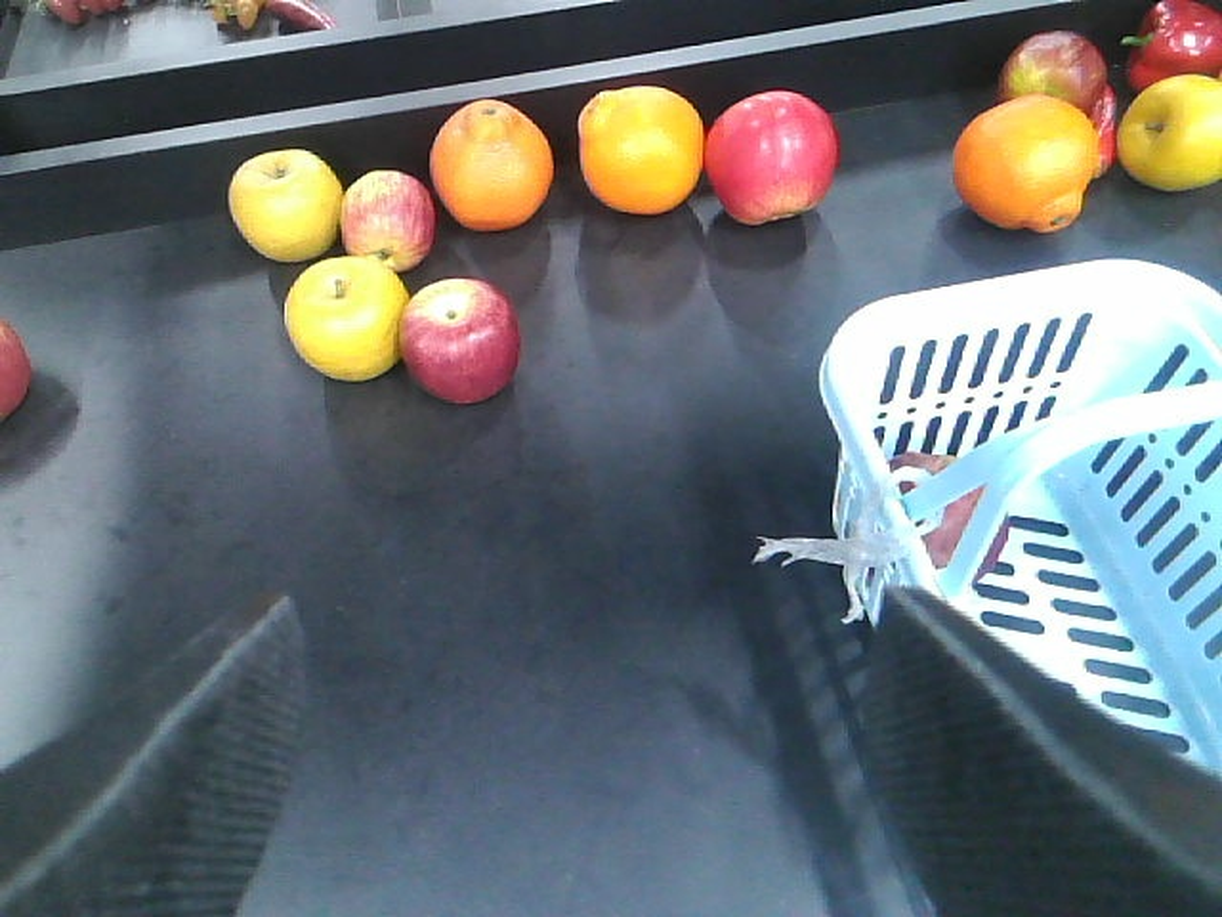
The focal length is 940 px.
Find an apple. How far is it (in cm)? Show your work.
Location: (774, 144)
Endpoints: (709, 176), (836, 134)
Size in the image = √((836 - 709)² + (176 - 134)²) = 134 px
Physical size ≈ 9.1 cm
Depth = focal length × physical size / size in the image = 940 × 9.1 / 134 = 63.8 cm
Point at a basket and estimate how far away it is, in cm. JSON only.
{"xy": [1066, 381], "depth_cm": 51.0}
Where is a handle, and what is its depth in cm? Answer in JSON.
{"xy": [1003, 463], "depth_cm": 32.5}
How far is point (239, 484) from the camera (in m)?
0.601
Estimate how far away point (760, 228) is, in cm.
72.0
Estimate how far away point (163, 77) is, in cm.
77.7
